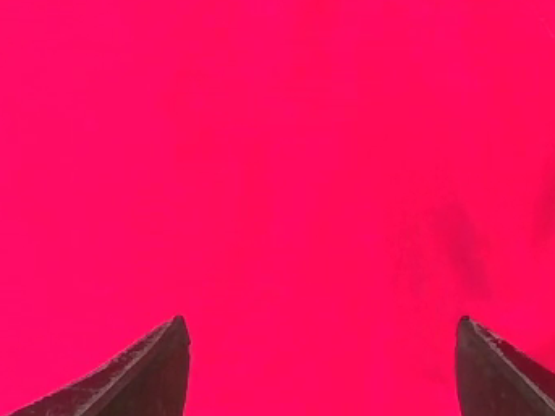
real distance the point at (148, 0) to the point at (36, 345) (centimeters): 15.8
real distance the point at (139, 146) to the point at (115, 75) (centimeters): 3.3
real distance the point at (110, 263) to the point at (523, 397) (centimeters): 21.5
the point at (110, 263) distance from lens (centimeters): 27.8
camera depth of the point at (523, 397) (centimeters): 9.3
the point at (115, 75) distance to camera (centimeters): 28.3
